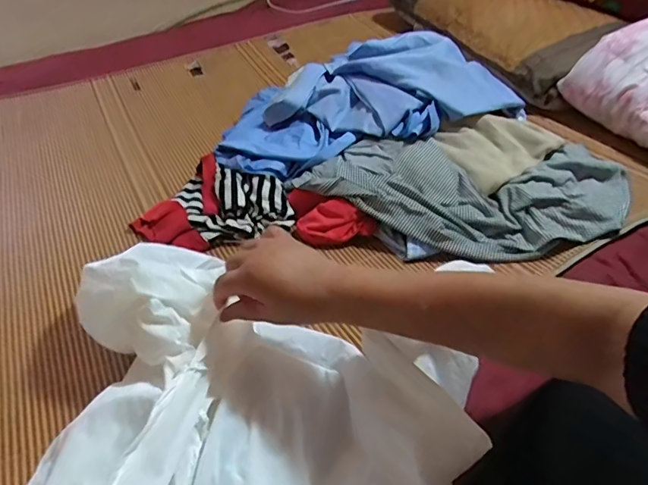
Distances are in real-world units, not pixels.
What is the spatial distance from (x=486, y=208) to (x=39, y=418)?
1.943 ft

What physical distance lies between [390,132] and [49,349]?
0.552m

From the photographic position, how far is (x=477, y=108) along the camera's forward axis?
775 mm

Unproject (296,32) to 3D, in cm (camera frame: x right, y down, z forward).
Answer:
(-7.3, -55.2, 128.2)

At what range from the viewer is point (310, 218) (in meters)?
0.688

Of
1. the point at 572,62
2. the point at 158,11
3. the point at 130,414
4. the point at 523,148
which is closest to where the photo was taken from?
the point at 130,414

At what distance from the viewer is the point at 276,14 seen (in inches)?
56.74

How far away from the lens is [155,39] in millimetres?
1214

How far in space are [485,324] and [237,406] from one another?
0.242 m

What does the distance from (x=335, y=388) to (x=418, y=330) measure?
0.402ft

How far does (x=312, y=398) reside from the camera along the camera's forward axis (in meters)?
0.478

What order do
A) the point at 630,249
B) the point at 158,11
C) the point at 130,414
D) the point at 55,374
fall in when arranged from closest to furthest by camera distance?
the point at 130,414 → the point at 55,374 → the point at 630,249 → the point at 158,11

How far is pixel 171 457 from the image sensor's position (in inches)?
15.88

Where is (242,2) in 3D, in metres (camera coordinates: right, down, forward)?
(-0.242, -0.713, 1.453)

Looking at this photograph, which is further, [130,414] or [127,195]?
[127,195]

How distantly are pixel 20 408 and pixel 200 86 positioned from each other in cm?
78.7

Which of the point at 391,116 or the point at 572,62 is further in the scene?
the point at 572,62

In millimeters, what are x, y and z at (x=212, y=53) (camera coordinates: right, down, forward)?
(-267, -455, 1177)

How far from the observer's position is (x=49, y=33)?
6.373 feet

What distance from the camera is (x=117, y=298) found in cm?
48.6

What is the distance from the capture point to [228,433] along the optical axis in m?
0.448

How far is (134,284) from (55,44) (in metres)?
1.928

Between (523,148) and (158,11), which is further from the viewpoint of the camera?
(158,11)
